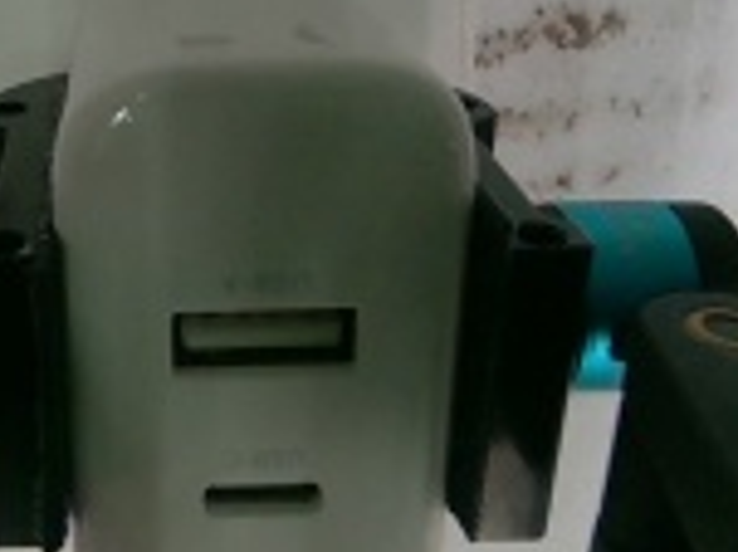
white USB charger in frame: True
deeper of the surface at column 574, row 21 and the surface at column 31, row 427: The surface at column 574, row 21
3D dist the surface at column 403, row 105 to the surface at column 437, row 12: 38 millimeters
